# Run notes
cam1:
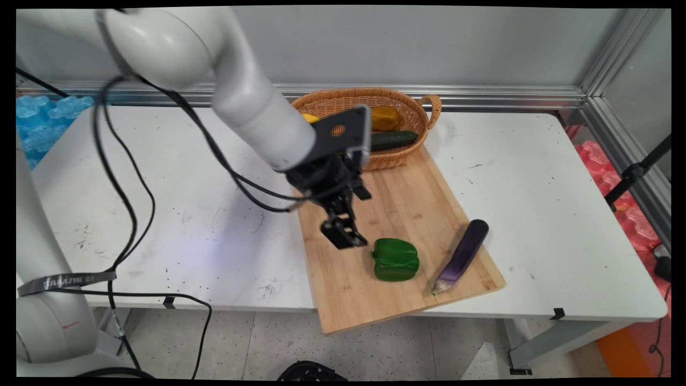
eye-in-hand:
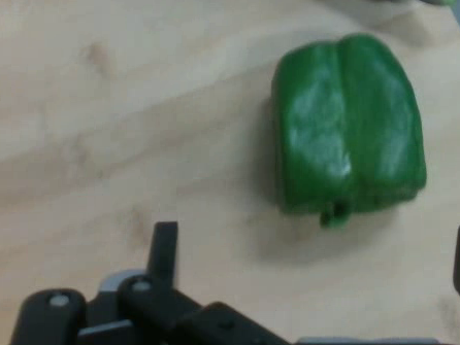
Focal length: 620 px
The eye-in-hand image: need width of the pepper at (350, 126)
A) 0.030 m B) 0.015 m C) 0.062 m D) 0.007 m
C) 0.062 m

